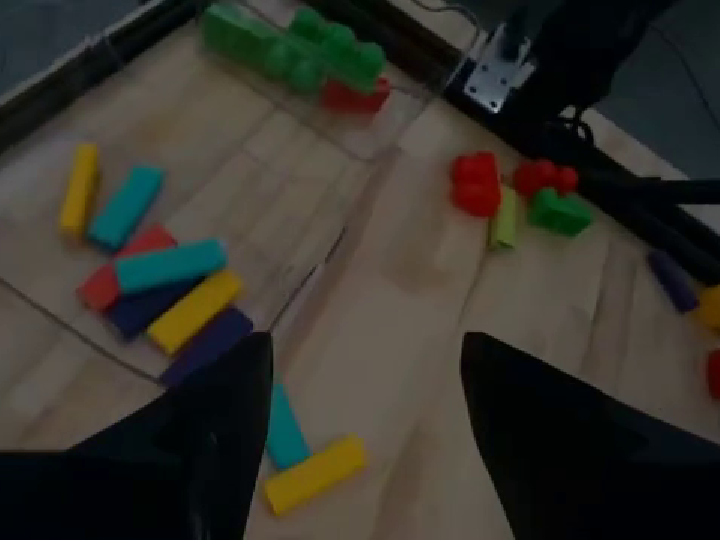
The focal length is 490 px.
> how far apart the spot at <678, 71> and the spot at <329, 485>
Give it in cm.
Straight-line distance, the spot at <678, 71> to the spot at <329, 485>: 345.5 cm.
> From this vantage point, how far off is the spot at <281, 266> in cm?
The range from the camera to the spot at <281, 266> is 40.5 cm.
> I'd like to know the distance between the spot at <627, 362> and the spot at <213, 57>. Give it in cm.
The vector from the spot at <627, 362> to the spot at <213, 57> has a length of 52.5 cm.
